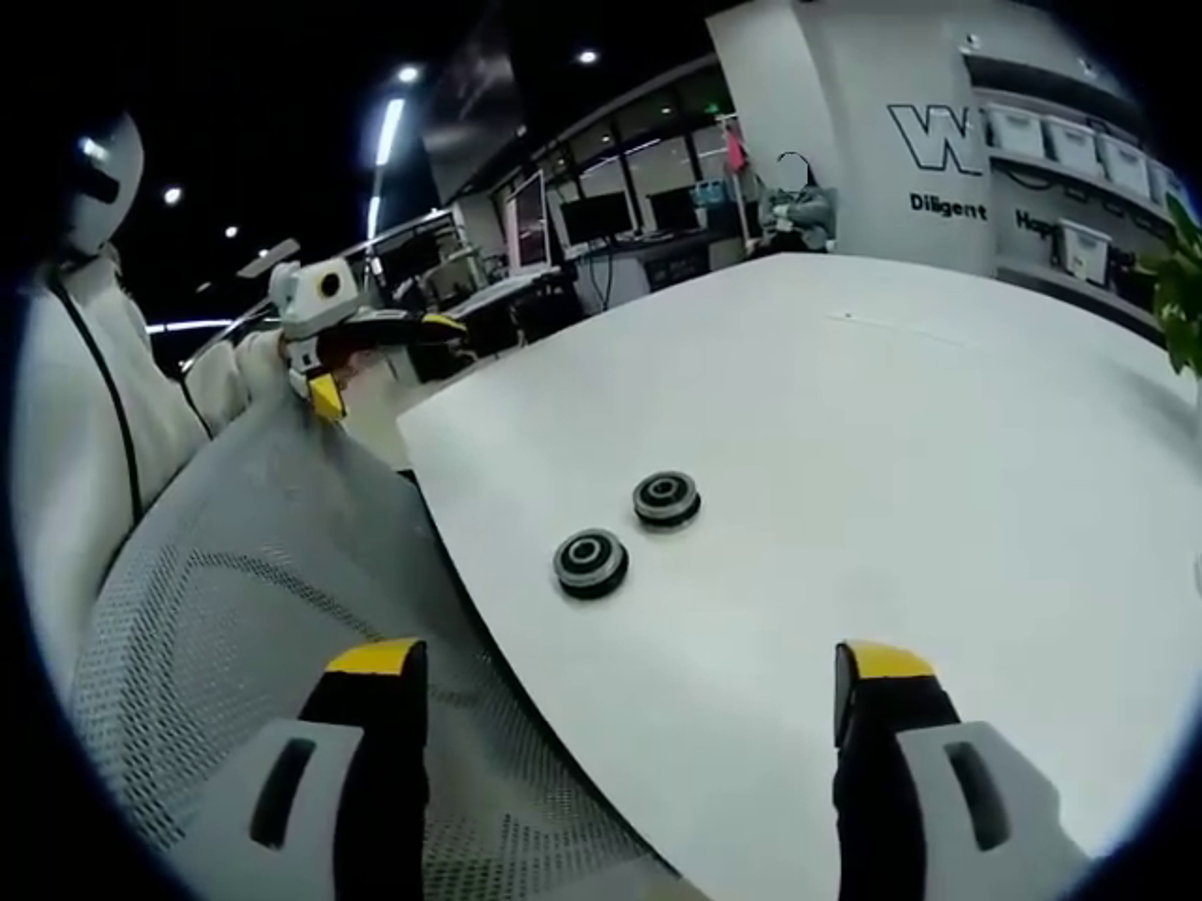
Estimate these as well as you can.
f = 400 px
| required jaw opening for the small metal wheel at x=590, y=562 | 0.04 m |
